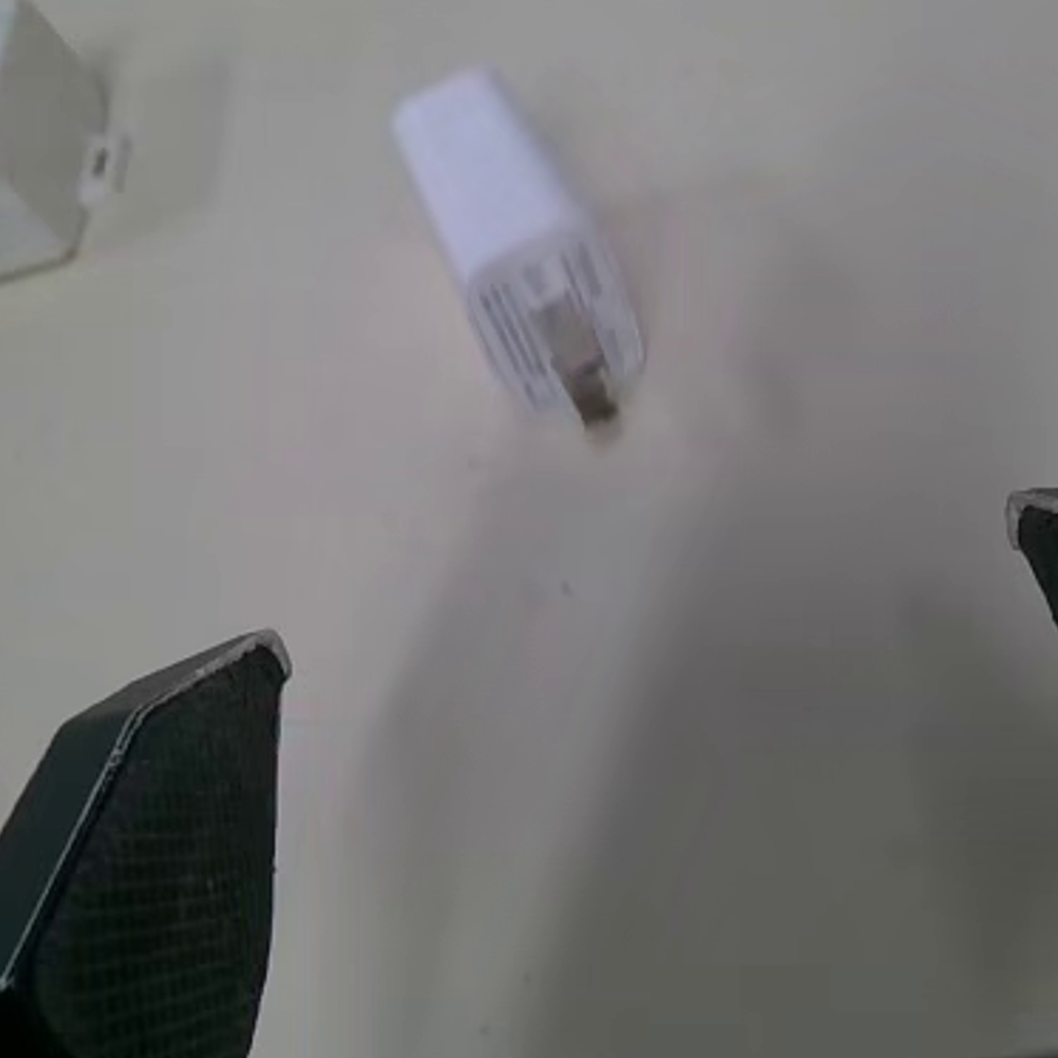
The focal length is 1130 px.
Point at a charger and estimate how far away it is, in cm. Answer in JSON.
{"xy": [517, 282], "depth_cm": 15.8}
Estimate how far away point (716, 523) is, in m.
0.159
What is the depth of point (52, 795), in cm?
7.0
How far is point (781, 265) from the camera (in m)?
0.176
